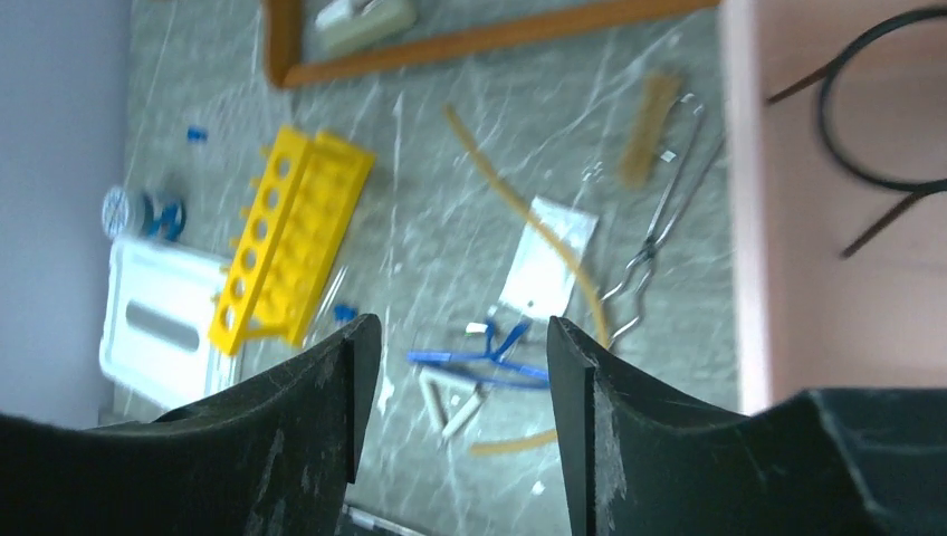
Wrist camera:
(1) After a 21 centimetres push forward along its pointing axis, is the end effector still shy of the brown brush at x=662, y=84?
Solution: Yes
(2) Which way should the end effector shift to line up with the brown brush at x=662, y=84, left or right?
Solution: Right
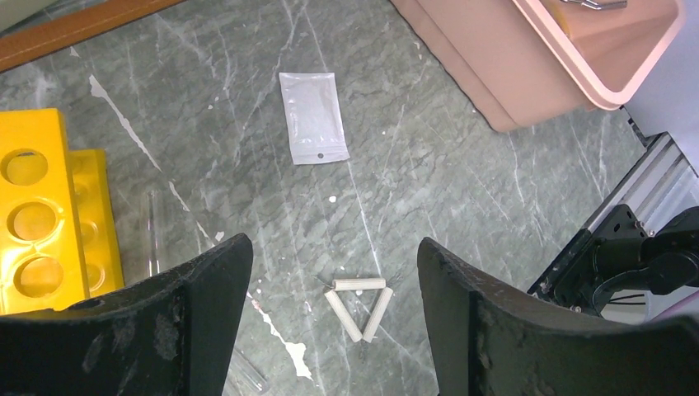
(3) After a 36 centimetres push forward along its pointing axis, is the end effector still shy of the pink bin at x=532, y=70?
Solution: No
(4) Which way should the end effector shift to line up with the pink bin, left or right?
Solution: Right
